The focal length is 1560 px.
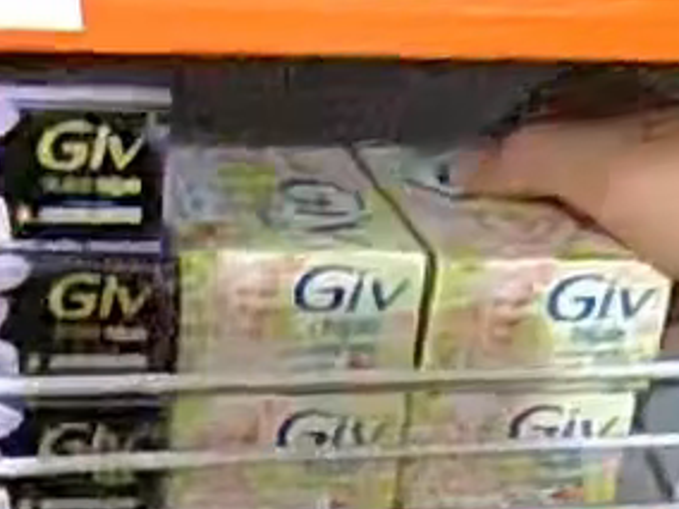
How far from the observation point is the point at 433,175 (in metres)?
0.404

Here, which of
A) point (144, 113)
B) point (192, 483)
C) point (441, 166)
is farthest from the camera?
point (441, 166)

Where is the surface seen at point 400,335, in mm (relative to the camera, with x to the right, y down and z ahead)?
(14, 19, 357)

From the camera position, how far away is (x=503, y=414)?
371 mm

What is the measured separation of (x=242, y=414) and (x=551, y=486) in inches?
3.16

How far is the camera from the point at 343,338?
35.5 cm

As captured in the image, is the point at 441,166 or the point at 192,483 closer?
the point at 192,483

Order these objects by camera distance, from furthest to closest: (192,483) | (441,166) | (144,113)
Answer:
1. (441,166)
2. (192,483)
3. (144,113)

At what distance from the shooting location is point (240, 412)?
356 mm

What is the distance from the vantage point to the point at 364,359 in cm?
35.8

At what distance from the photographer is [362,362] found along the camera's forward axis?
1.175ft

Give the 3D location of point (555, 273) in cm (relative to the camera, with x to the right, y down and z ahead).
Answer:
(4.9, 0.4, 35.8)

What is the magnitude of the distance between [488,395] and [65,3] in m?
0.138

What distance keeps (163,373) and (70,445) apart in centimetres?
2.6

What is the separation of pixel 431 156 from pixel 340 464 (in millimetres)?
92

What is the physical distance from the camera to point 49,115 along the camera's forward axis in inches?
12.55

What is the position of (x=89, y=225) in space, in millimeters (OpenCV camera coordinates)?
(-53, -6, 330)

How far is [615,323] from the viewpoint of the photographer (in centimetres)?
36.7

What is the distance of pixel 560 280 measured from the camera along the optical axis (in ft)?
1.178

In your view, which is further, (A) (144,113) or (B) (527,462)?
(B) (527,462)

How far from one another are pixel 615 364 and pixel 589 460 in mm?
26

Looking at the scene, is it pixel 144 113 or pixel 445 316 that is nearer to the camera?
pixel 144 113

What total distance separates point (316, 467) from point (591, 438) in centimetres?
6.7
